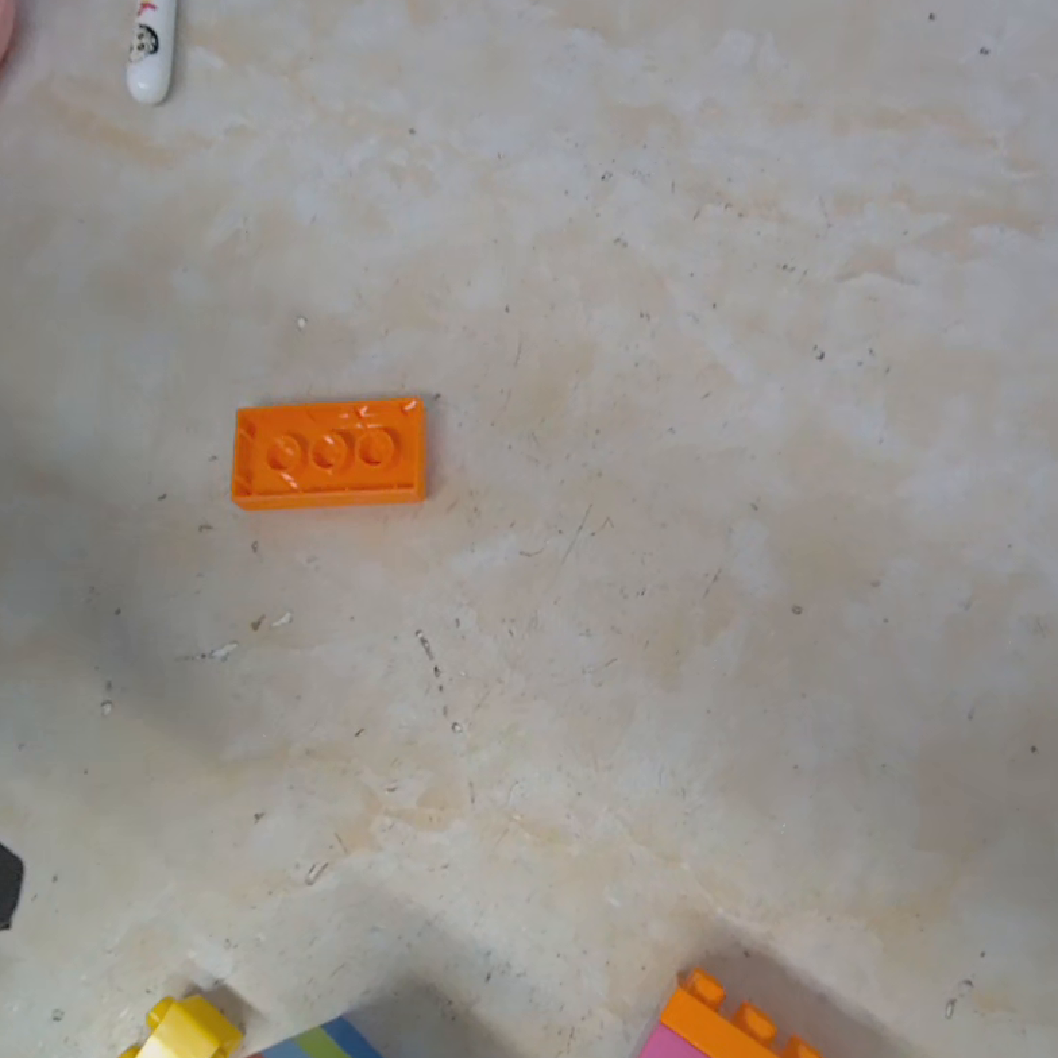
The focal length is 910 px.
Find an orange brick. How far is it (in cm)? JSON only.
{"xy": [308, 452], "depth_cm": 30.1}
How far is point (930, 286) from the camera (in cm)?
30.6
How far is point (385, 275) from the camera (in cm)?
32.5
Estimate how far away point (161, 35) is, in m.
0.349
